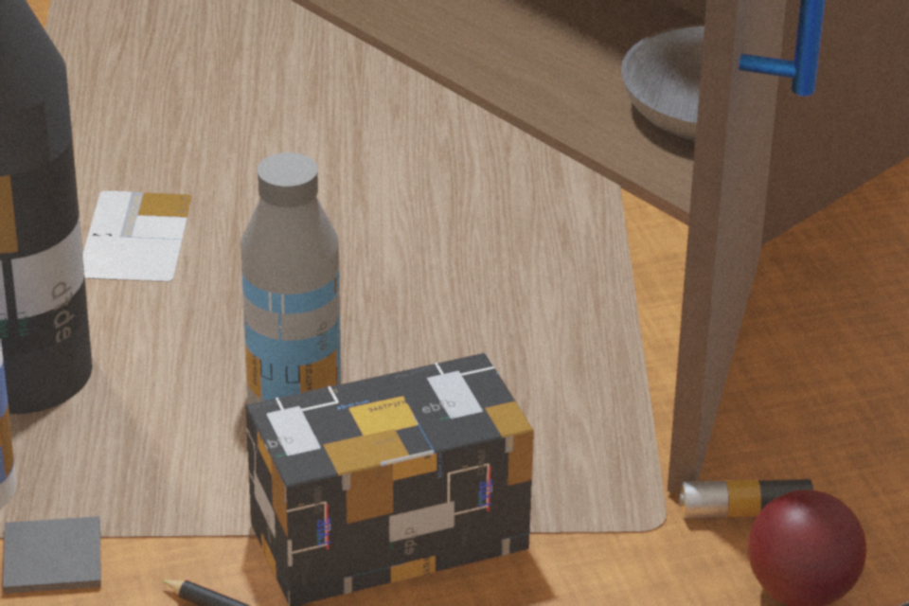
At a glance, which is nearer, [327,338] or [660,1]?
[327,338]

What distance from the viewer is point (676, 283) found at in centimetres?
148.2

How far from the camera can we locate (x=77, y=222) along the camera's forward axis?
134.5 cm

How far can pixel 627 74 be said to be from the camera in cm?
159.2

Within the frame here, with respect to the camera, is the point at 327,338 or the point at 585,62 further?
the point at 585,62

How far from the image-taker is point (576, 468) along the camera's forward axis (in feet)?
4.429

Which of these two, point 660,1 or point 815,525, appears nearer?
point 815,525

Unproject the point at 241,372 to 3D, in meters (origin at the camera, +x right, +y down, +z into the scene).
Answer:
(-0.114, 0.037, 1.410)

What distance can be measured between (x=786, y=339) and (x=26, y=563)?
1.431ft

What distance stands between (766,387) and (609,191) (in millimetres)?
198

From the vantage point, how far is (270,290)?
52.01 inches

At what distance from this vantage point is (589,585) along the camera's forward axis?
1281mm

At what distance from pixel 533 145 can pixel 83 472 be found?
390 millimetres

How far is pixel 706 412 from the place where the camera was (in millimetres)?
1327

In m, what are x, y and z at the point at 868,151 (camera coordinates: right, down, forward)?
(0.245, -0.090, 1.551)

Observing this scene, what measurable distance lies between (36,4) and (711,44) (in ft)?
2.216

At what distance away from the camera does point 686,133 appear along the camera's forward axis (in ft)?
5.101

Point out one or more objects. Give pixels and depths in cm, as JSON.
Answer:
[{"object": "battery", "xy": [734, 496], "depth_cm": 131.1}, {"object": "tile", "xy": [52, 555], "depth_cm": 128.5}]
